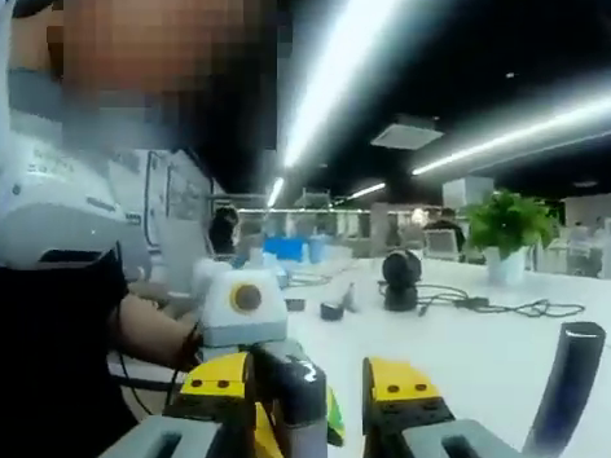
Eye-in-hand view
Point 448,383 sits 10.0 in from the camera.
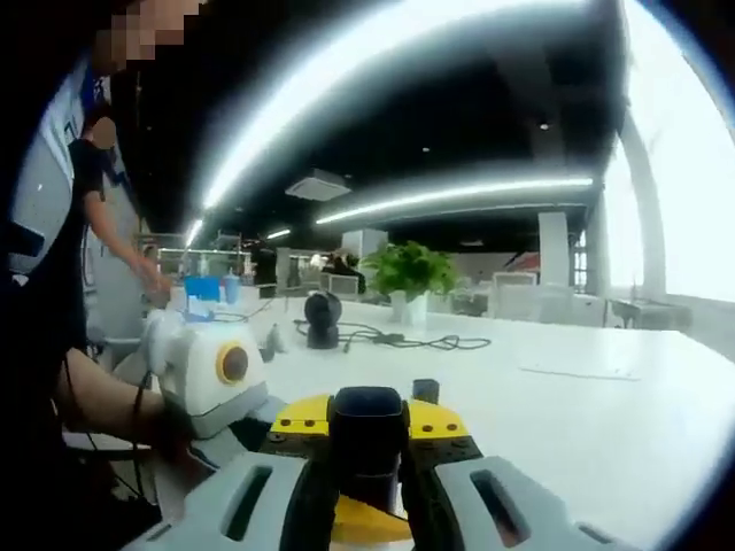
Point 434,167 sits 122.3 in from the camera.
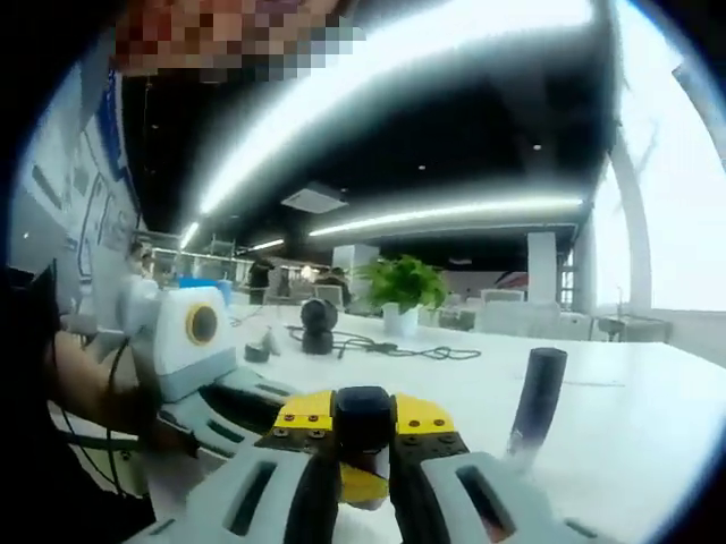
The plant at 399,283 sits 34.5 in from the camera.
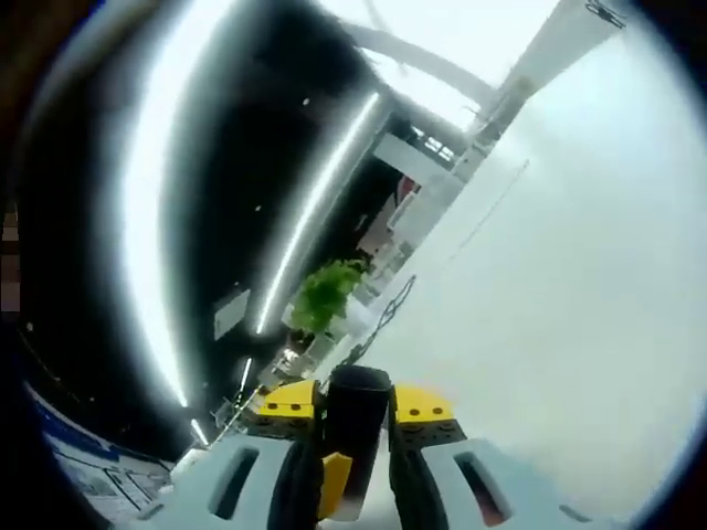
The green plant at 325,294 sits 33.8 in from the camera.
